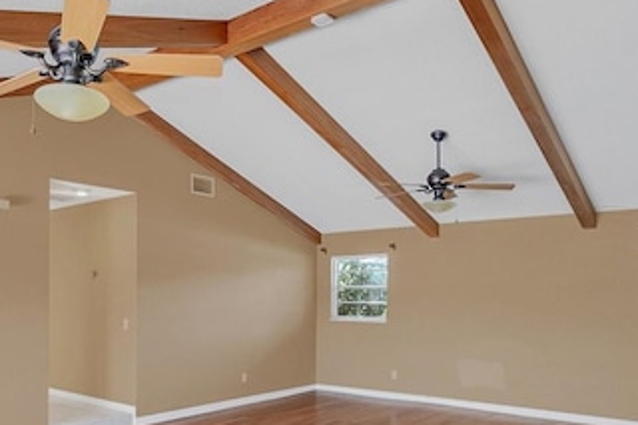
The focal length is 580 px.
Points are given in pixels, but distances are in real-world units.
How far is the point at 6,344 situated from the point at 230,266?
3.11 meters

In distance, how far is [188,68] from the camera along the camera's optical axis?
292 centimetres

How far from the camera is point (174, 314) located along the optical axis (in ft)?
21.6

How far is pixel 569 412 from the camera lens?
23.1 ft

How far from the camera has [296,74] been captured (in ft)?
17.7

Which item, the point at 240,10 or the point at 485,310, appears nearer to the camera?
the point at 240,10

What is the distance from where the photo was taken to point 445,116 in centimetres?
570

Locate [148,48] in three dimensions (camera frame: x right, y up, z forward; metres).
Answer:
(-1.32, 1.23, 4.51)

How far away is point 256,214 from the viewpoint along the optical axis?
26.0 feet

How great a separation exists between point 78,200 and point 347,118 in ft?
10.6

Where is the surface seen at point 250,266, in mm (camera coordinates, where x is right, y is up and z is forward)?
(-941, -729, 7716)

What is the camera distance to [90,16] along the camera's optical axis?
2.46 m

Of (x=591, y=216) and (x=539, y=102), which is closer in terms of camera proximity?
(x=539, y=102)

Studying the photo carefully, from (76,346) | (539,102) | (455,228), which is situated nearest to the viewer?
(539,102)

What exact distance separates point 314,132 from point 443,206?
4.97 feet

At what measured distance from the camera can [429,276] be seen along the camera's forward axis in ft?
26.6

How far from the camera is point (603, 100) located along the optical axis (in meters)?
5.23

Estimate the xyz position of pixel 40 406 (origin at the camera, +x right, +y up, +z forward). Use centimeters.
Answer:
(-262, -181, 500)

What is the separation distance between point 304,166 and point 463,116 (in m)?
2.09

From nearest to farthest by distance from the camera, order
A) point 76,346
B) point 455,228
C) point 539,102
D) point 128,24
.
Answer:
1. point 128,24
2. point 539,102
3. point 76,346
4. point 455,228

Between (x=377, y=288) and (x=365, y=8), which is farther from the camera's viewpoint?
(x=377, y=288)

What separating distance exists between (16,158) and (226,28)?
7.45 ft

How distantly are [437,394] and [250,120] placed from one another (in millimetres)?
4340
